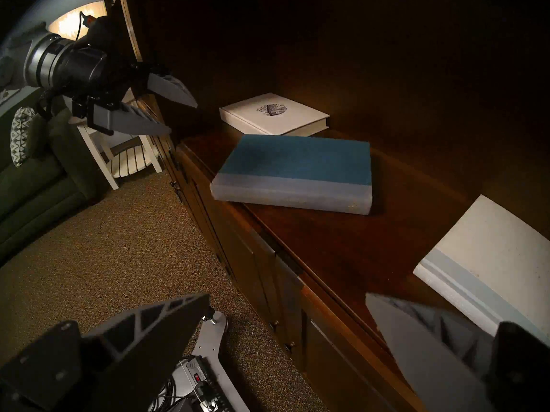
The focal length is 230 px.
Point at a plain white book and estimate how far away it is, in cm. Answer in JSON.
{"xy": [492, 266], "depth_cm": 24.0}
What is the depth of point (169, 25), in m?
0.378
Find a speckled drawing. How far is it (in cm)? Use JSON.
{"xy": [271, 110], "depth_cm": 53.4}
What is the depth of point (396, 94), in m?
0.356
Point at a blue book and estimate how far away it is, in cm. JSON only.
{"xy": [281, 170], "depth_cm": 36.3}
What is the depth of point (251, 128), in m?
0.484
